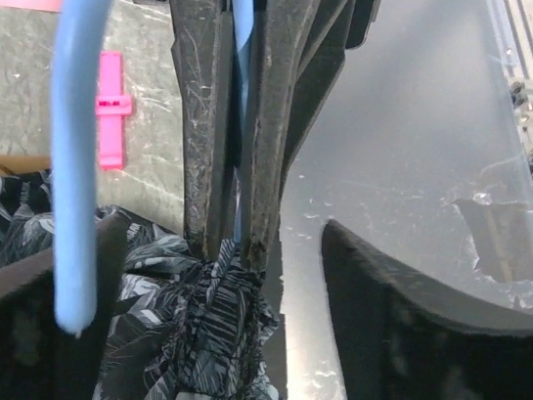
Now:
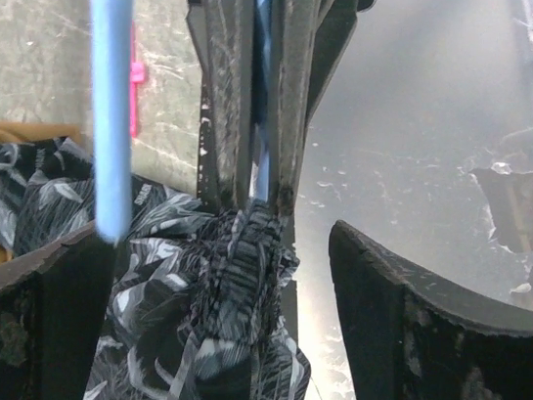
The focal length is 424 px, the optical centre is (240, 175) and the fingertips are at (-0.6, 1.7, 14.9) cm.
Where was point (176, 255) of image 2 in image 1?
[153, 292]
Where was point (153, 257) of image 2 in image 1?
[129, 293]
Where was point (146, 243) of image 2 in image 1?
[123, 278]
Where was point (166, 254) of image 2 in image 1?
[143, 291]
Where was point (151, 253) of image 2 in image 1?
[127, 289]
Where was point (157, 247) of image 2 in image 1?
[135, 284]
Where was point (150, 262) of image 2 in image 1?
[125, 298]
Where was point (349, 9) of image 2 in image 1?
[338, 47]
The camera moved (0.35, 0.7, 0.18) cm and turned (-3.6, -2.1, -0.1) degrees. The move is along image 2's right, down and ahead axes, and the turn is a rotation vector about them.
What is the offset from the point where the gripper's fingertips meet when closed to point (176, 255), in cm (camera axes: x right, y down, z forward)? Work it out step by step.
Match in image 1: (153, 292)
Lens distortion: small
Without the rotation = (153, 292) rotated by (3.6, 2.1, 0.1) degrees = (170, 263)
Shift in y = 263 - 255 = 8 px, too small to triangulate
Depth by eye ≈ 28.4 cm
Right of the camera = (x - centre x) * depth / focal length = (176 - 240) * 28.4 / 424 = -4.3 cm
Down from the camera = (y - centre y) * depth / focal length = (255 - 175) * 28.4 / 424 = 5.4 cm
Offset = (right, down, depth) - fingertips = (-4.3, 5.4, 28.4) - (-0.6, 1.7, 14.9) = (-3.7, 3.7, 13.5) cm
Between the fingers? no
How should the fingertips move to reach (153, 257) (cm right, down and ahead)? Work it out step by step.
Match in image 1: (129, 293)
Lens distortion: small
Without the rotation = (129, 293) rotated by (3.6, 2.1, 0.1) degrees = (147, 264)
Shift in y = 264 - 257 = 7 px, too small to triangulate
Depth by eye ≈ 30.2 cm
Right of the camera = (x - centre x) * depth / focal length = (153 - 240) * 30.2 / 424 = -6.2 cm
Down from the camera = (y - centre y) * depth / focal length = (257 - 175) * 30.2 / 424 = 5.8 cm
Offset = (right, down, depth) - fingertips = (-6.2, 5.8, 30.2) - (-0.6, 1.7, 14.9) = (-5.6, 4.1, 15.3) cm
Between the fingers? no
